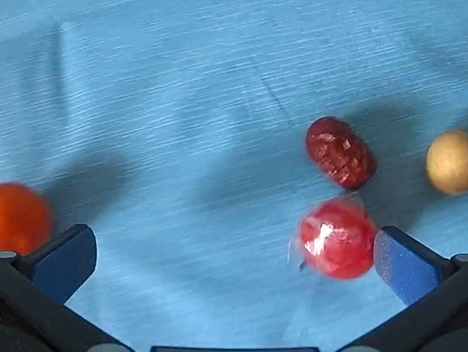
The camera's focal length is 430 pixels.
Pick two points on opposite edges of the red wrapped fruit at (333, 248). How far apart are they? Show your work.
Real span ≈ 3.1 cm
Endpoints: (331, 278), (339, 198)
Apparent span = √((339 - 331)² + (278 - 198)²) = 80 px
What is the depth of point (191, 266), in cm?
16.9
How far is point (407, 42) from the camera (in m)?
0.201
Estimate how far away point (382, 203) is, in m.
0.176
